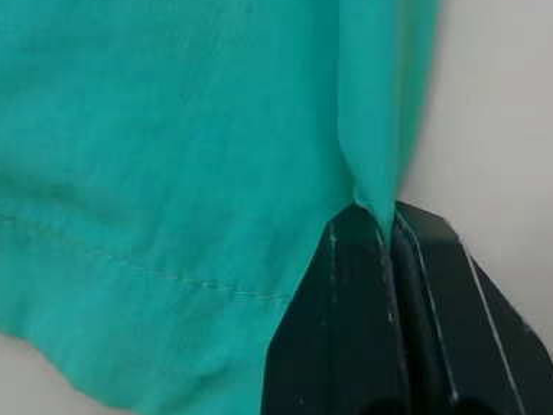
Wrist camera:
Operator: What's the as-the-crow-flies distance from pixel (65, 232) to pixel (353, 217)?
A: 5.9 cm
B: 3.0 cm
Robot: A
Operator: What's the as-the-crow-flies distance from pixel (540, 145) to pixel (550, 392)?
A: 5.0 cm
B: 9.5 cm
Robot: A
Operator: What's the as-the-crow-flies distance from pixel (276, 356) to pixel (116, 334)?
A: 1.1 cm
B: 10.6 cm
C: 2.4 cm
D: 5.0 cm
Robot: D
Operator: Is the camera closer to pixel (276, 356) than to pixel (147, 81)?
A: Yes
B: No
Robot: A
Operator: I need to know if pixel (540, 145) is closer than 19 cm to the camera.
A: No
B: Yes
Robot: B
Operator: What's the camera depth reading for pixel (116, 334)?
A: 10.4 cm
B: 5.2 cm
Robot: A
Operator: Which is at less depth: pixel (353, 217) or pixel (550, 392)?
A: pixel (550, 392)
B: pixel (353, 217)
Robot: A
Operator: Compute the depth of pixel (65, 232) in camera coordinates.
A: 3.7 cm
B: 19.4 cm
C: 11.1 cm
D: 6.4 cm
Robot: C
